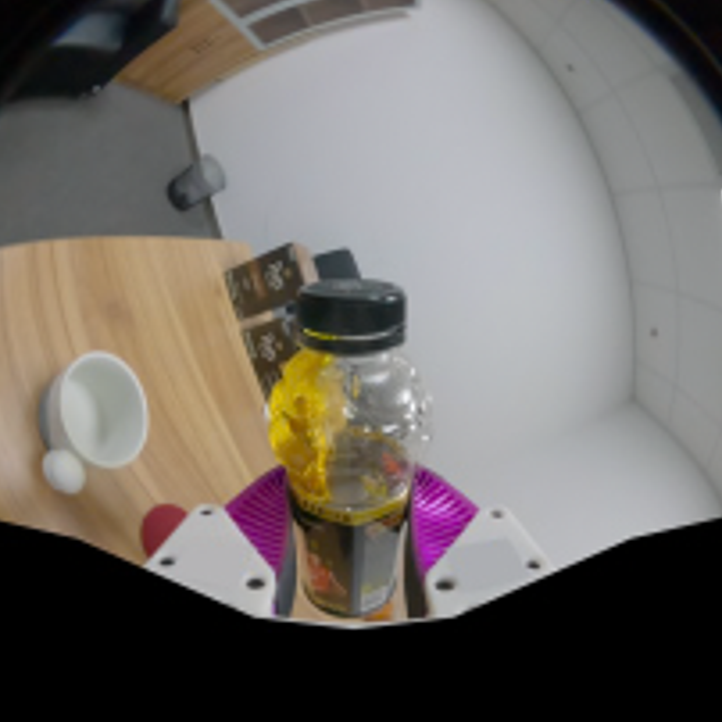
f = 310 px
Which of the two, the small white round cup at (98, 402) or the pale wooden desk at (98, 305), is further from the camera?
The pale wooden desk is more distant.

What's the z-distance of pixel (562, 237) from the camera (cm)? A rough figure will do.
It's 151 cm away.

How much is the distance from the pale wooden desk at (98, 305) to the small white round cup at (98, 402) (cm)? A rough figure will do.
They're about 12 cm apart.

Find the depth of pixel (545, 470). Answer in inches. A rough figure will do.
Depth: 68 in.

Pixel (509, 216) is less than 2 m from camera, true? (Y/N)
Y

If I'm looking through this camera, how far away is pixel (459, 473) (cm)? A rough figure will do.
Close to 205 cm.

